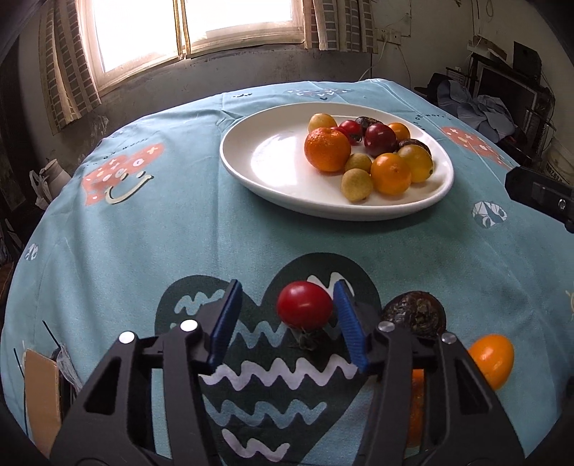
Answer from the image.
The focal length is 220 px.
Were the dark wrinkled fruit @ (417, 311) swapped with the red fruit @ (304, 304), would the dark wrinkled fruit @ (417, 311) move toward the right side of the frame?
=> no
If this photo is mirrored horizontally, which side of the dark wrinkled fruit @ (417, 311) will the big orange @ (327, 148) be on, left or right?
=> right
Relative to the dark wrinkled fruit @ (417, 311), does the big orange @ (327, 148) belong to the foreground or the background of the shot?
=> the background
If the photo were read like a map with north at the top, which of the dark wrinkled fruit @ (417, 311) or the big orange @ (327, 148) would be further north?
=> the big orange
